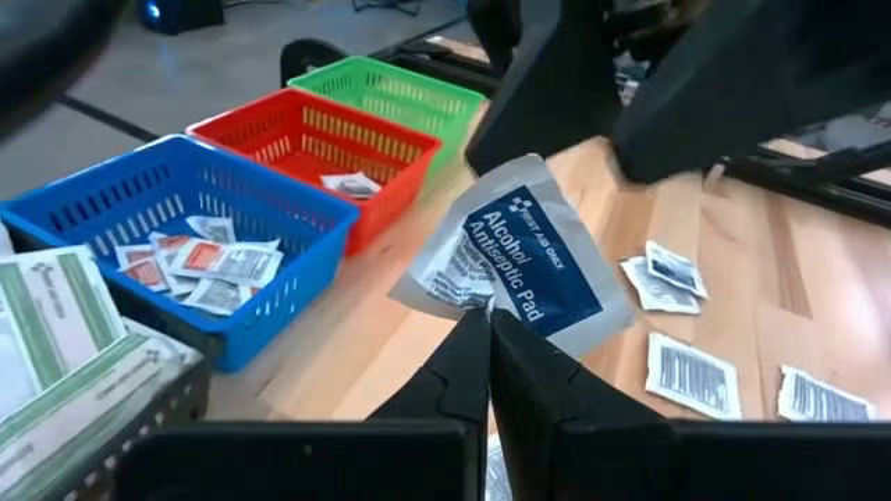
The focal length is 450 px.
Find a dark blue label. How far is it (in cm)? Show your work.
Location: (508, 228)
Endpoints: (503, 283), (565, 243)
Size in the image = sqrt((565 - 503)^2 + (283 - 243)^2) = 74 px
Real size: about 1.7 cm
Distance from the camera = focal length * real size / size in the image = 450 * 1.7 / 74 = 10.3 cm
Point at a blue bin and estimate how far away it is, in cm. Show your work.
Location: (131, 196)
Endpoints: (84, 170), (310, 301)
Size in the image = sqrt((310 - 84)^2 + (301 - 170)^2) = 261 px
Real size: about 15.1 cm
Distance from the camera = focal length * real size / size in the image = 450 * 15.1 / 261 = 26.0 cm
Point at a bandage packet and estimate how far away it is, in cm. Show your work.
Location: (508, 256)
Endpoints: (449, 318), (587, 231)
Size in the image = sqrt((587 - 449)^2 + (318 - 231)^2) = 163 px
Real size: about 3.7 cm
Distance from the camera = focal length * real size / size in the image = 450 * 3.7 / 163 = 10.2 cm
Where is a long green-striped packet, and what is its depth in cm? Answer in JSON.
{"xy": [91, 366], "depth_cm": 18.2}
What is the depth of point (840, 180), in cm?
47.4
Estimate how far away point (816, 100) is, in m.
0.092
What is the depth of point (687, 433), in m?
0.034
